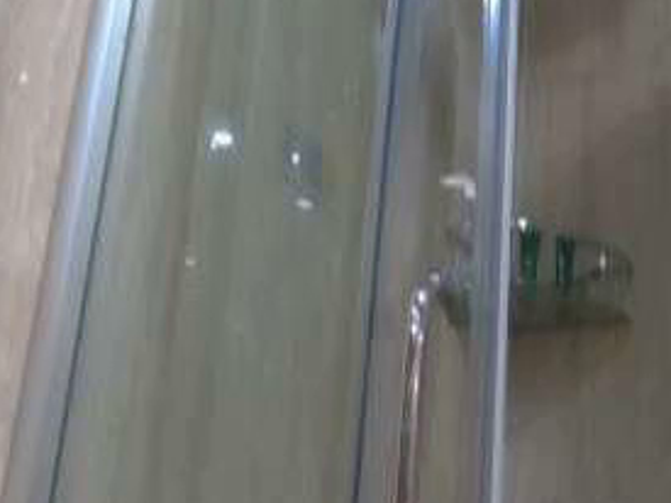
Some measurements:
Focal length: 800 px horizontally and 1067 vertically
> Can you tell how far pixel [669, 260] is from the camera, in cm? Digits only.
123.4
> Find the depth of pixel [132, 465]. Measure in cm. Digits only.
72.8
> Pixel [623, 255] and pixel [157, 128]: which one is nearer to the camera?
pixel [157, 128]
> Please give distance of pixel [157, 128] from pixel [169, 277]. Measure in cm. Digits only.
12.5
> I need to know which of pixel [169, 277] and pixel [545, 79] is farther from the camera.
pixel [545, 79]
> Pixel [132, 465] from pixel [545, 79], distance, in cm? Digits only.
101.6
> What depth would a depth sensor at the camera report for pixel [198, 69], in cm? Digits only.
86.2
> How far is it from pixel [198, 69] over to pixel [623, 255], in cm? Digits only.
76.1
